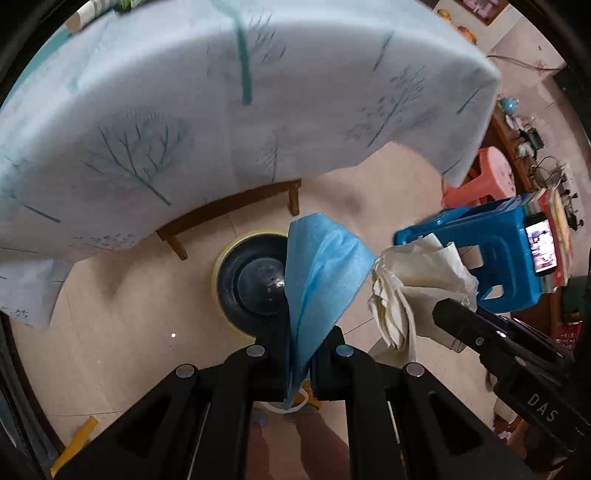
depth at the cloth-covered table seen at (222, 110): 113mm
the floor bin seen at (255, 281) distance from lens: 671mm
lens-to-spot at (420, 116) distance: 219mm
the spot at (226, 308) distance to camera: 486mm
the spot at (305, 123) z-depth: 162mm
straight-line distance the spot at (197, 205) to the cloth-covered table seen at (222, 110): 132mm
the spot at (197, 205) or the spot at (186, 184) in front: The spot at (186, 184)
